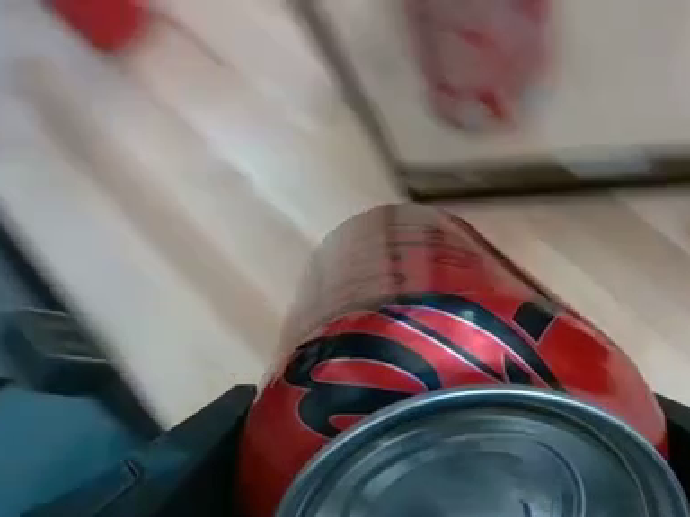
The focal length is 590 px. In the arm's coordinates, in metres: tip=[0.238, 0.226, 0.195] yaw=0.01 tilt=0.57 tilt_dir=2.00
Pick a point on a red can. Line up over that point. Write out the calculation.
Red can: at (421, 316)
Going straight down, the gripper lands at: (460, 417)
Offset right in the picture ≈ 0.001 m
Offset up in the picture ≈ 0.013 m
Picture right, in the arm's axes = (cos(yaw), sin(yaw)) = (cos(0.01), sin(0.01)) = (1.000, 0.010)
Picture up, in the arm's axes = (-sin(yaw), cos(yaw)) = (-0.010, 1.000)
Move = offset right * picture right + offset up * picture up = 0.001 * (1.000, 0.010) + 0.013 * (-0.010, 1.000) = (0.001, 0.013) m
Target = tip + move = (0.238, 0.226) + (0.001, 0.013) = (0.239, 0.239) m
Distance to move = sqrt(0.001^2 + 0.013^2) = 0.013 m
Lined up before moving (within 0.02 m)? 0.013 < 0.02, so yes
